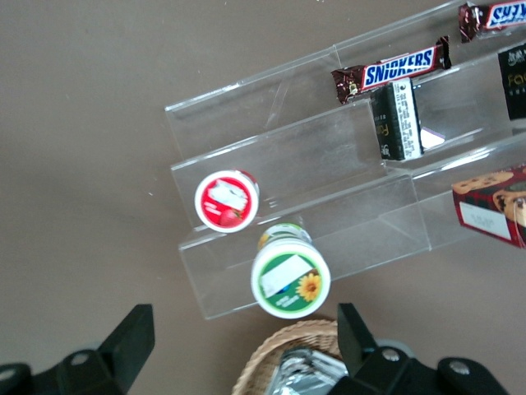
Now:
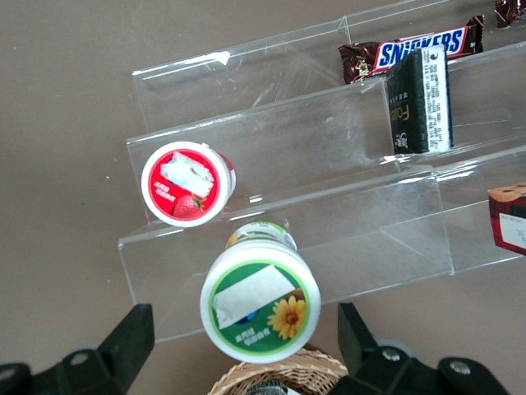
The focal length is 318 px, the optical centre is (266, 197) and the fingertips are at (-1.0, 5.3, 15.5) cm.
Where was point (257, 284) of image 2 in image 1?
[287, 267]
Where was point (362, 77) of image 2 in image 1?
[353, 95]
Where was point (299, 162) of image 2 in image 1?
[307, 172]
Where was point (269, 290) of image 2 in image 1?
[295, 270]
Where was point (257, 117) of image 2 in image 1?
[271, 139]
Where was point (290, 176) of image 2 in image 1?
[301, 183]
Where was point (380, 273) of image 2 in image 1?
[375, 254]
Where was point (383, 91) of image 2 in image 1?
[369, 110]
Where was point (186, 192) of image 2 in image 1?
[228, 208]
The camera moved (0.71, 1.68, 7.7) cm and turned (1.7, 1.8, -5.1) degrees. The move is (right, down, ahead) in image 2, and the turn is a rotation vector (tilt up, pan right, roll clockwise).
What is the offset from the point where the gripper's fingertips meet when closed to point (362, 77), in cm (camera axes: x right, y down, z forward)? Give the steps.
In image 1: (353, 95)
Lens distortion: small
Without the rotation = (353, 95) rotated by (-1.7, -1.8, 5.1) degrees = (350, 114)
Shift in y = 114 - 77 = 37 px
Pixels from centre = 114 - 197 = -83 px
Depth = (focal length × move down - pixels from centre × move ahead) / shift = (318 × 1.68 - (-83) × 7.7) / 37 = (534.24 - (-639.1)) / 37 = 1173.34 / 37 = 31.7 cm
Right of the camera = (x - centre x) × depth / focal length = (362 - 266) × 31.7 / 318 = 9.6 cm
Down from the camera = (y - centre y) × depth / focal length = (77 - 197) × 31.7 / 318 = -12.0 cm
From the fingertips = (right, down, depth) - fingertips = (9.6, -12.0, 31.7) - (-1.0, 5.3, 15.5) = (10.6, -17.3, 16.2) cm
Between the fingers? no
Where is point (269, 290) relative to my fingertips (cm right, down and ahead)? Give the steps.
In image 1: (295, 270)
Lens distortion: small
Without the rotation = (295, 270) rotated by (-1.7, -1.8, 5.1) degrees = (278, 282)
Shift in x = 278 - 269 = 9 px, too small to triangulate
Depth by eye ≈ 13.9 cm
Right of the camera = (x - centre x) × depth / focal length = (269 - 266) × 13.9 / 318 = 0.1 cm
Down from the camera = (y - centre y) × depth / focal length = (290 - 197) × 13.9 / 318 = 4.1 cm
From the fingertips = (right, down, depth) - fingertips = (0.1, 4.1, 13.9) - (-1.0, 5.3, 15.5) = (1.1, -1.2, -1.6) cm
Between the fingers? maybe
